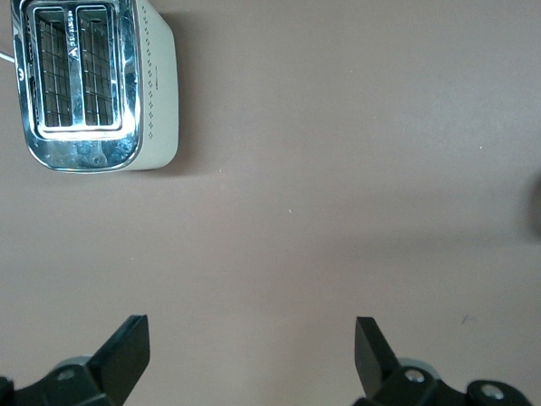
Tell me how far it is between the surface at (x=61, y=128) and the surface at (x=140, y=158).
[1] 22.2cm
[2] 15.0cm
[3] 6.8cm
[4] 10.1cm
4
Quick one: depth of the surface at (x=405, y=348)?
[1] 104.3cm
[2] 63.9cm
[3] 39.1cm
2
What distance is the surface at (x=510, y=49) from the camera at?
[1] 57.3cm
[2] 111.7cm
1
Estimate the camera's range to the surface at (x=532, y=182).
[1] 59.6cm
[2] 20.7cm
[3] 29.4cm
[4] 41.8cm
1
